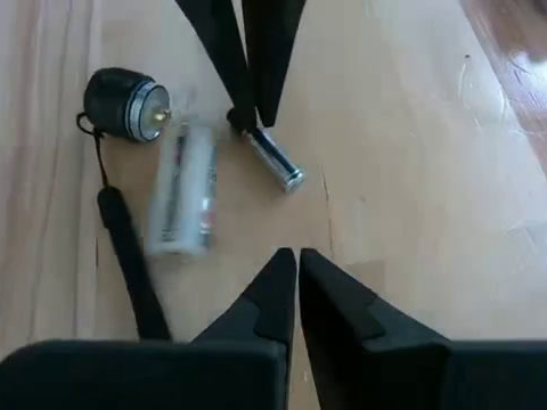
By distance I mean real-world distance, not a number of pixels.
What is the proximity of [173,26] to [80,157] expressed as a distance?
0.085 metres

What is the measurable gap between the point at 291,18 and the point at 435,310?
11.0 cm

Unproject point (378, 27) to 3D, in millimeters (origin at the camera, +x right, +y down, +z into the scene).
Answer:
(54, -91, 191)

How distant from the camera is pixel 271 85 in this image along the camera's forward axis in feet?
0.429

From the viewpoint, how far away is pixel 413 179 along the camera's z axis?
154 mm

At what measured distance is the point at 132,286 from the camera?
13.3 centimetres

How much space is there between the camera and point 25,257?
139 mm

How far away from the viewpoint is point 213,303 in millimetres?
132

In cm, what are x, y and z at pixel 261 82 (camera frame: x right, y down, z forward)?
(-0.4, -4.3, 13.0)

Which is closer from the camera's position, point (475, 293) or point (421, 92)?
point (475, 293)

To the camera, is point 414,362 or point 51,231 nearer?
point 414,362

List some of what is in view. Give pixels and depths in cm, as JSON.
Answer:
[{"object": "round black cap", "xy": [129, 105], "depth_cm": 14.2}]

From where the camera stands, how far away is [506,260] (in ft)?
0.455

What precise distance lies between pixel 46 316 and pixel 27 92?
10.7cm

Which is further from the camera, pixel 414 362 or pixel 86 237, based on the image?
pixel 86 237

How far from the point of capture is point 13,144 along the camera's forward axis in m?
0.161

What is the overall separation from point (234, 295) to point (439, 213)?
8.6 centimetres

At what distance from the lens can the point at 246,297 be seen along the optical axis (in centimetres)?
7.4
